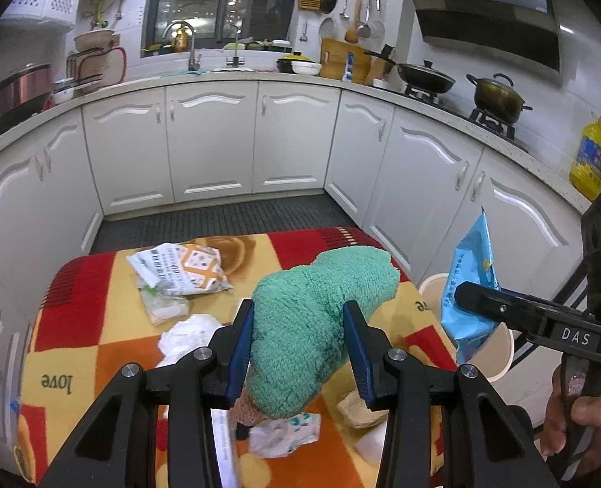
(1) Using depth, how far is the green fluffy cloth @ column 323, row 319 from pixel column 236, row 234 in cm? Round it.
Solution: 116 centimetres
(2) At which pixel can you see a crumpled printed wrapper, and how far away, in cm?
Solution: column 181, row 267, 29 centimetres
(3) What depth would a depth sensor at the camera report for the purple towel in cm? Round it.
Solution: not in this picture
